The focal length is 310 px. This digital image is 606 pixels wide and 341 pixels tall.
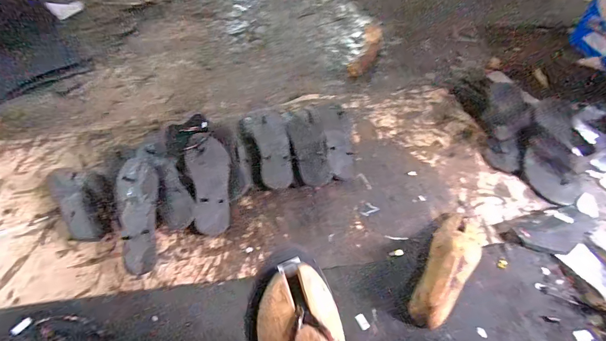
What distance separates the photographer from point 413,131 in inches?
32.57

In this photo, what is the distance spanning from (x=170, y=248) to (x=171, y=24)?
1001 mm

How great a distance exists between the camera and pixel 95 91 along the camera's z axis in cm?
104.2

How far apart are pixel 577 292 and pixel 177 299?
0.718 m

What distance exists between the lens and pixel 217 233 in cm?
67.9

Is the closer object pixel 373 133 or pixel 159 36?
pixel 373 133

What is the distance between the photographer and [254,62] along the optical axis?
1.123 m

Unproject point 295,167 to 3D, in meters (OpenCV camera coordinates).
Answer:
(-0.018, -0.007, 0.739)

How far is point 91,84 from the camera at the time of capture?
1062 millimetres

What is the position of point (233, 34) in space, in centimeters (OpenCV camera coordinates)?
(-27.0, -52.6, 121.9)

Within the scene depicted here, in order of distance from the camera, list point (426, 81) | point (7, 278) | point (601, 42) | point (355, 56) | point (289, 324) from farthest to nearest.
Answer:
point (355, 56) > point (426, 81) > point (7, 278) > point (601, 42) > point (289, 324)

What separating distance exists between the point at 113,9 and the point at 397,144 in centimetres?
130.1

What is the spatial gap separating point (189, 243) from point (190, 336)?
196 mm

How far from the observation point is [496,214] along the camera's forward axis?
670mm

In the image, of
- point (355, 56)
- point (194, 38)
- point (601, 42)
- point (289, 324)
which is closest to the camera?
point (289, 324)

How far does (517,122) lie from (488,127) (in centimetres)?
7.0

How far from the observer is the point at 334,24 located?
123.2cm

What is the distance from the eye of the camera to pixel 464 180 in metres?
0.722

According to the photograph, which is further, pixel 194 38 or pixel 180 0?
pixel 180 0

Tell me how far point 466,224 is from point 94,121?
40.82 inches

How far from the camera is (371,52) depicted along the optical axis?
1.030 metres

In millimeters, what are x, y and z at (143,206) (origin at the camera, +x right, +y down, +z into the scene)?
(-318, 71, 629)

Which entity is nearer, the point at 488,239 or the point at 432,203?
the point at 488,239
